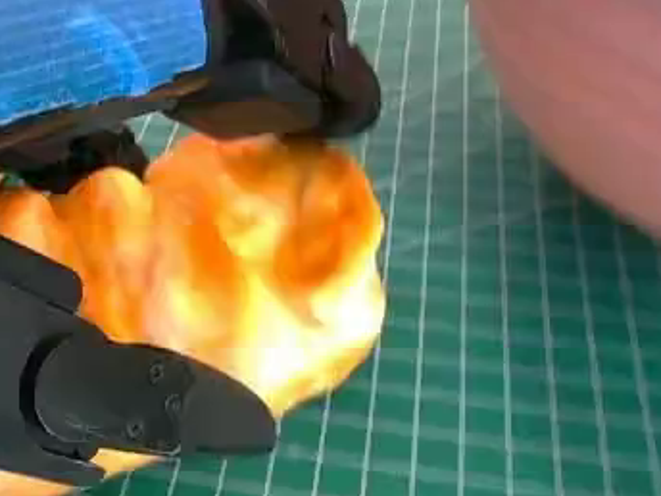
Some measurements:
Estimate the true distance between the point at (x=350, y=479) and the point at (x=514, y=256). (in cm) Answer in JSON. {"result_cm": 7.7}
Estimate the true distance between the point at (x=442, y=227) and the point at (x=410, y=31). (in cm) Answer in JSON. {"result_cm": 9.5}
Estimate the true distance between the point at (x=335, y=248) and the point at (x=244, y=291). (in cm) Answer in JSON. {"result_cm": 2.0}
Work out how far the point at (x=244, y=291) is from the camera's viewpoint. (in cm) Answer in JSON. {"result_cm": 13.9}
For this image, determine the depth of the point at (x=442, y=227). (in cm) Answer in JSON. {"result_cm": 20.6}
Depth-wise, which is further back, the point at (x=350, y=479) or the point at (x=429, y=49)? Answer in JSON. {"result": "point at (x=429, y=49)"}
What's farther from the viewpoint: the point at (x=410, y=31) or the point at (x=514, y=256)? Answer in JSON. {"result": "point at (x=410, y=31)"}
